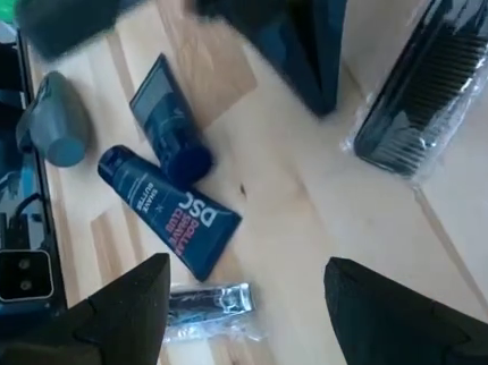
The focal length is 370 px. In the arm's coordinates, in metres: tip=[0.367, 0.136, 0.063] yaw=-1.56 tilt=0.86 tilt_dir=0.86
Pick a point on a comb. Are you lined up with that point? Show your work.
Comb: at (430, 86)
Going straight down, the gripper lands at: (345, 267)
Gap right in the picture ≈ 0.041 m
Gap up in the picture ≈ 0.073 m
Picture right, in the arm's axes = (cos(yaw), sin(yaw)) = (cos(-1.56), sin(-1.56)) = (0.011, -1.000)
Picture up, in the arm's axes = (-sin(yaw), cos(yaw)) = (1.000, 0.011)
Move = gap right × picture right + gap up × picture up = 0.041 × (0.011, -1.000) + 0.073 × (1.000, 0.011) = (0.073, -0.040) m
Goal = tip + move = (0.367, 0.136) + (0.073, -0.040) = (0.440, 0.096) m
Length of the move = √(0.073² + (-0.040)²) = 0.083 m
Lined up (within 0.02 m)? 0.083 ≥ 0.02, so no
